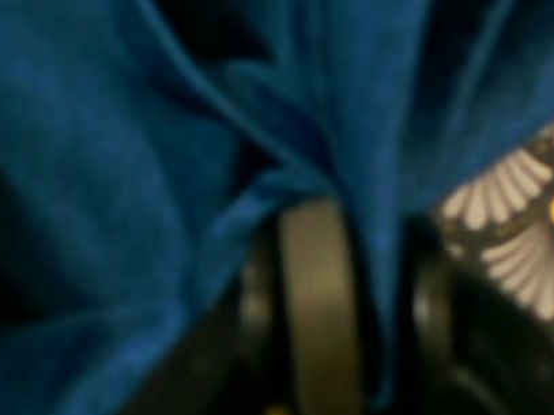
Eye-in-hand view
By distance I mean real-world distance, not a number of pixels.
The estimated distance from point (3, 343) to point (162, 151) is 0.05 m.
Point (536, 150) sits 0.16 m from the camera.
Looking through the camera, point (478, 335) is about 0.08 m away.
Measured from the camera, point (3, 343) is 0.15 m away.
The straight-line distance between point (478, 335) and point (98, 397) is 0.09 m.
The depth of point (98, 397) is 0.15 m.
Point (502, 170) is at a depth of 0.16 m.
